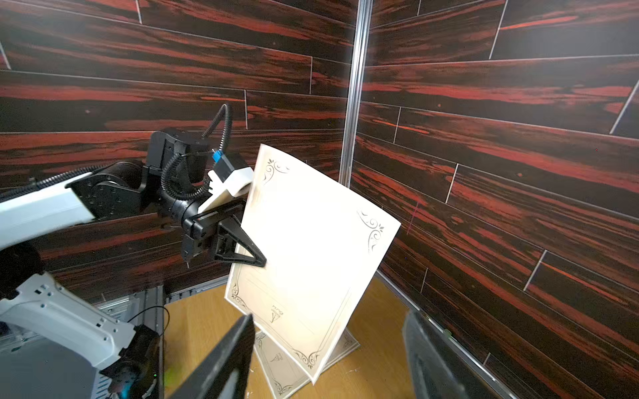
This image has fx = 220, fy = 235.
Can you tell me whether the spot at pixel column 143, row 144 or the spot at pixel column 309, row 76 is closer to the camera?
the spot at pixel column 143, row 144
Can you tell me whether the spot at pixel column 324, row 302 or the spot at pixel column 471, row 250 is closer to the camera?
the spot at pixel column 324, row 302
Can you tell me whether the spot at pixel column 472, row 338 or the spot at pixel column 349, row 197 is closer to the camera?
the spot at pixel column 349, row 197
How much is the distance from the spot at pixel column 309, row 76 to the spot at pixel column 472, row 338?
35.7 inches
Measure how far the spot at pixel column 349, row 197 and the spot at pixel column 143, row 144 are from each other.
24.5 inches
What distance is the spot at pixel column 245, row 45 from the camera at?
24.9 inches
what's the real distance the spot at pixel column 324, row 302 to the spot at pixel column 245, row 45
26.4 inches
